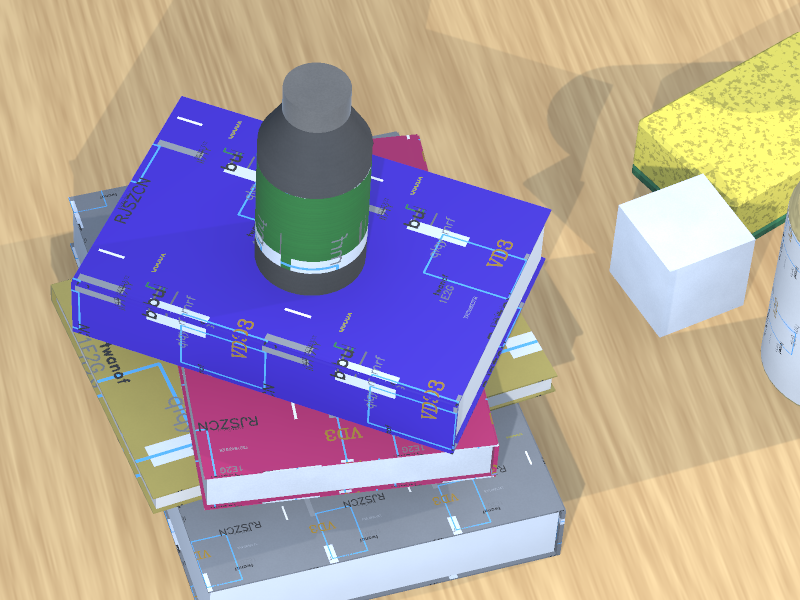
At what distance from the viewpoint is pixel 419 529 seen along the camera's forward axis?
61.93 inches

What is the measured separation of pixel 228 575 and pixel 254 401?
3.17 inches

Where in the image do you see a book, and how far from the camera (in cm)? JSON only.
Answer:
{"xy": [319, 349], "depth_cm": 154.9}

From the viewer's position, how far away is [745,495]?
1.64m

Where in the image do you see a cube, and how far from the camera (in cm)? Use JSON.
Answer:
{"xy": [681, 255], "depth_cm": 167.2}

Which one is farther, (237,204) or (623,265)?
(623,265)

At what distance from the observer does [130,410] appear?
5.234 feet

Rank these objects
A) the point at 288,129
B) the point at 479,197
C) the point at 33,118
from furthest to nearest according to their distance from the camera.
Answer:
the point at 33,118 → the point at 479,197 → the point at 288,129

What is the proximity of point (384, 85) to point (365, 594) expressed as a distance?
328mm

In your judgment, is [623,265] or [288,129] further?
[623,265]

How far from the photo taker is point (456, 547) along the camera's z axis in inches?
62.33

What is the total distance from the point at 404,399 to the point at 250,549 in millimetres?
98

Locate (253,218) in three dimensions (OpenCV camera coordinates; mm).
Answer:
(-67, -37, 1599)

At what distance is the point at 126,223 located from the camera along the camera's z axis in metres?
1.59

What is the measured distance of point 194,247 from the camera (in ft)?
5.20

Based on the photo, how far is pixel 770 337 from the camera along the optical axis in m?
1.67

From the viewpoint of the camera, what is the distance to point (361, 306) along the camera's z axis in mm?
1567

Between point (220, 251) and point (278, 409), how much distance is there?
0.08 meters

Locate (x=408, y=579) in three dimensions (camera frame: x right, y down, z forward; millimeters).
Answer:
(4, 127, 1590)
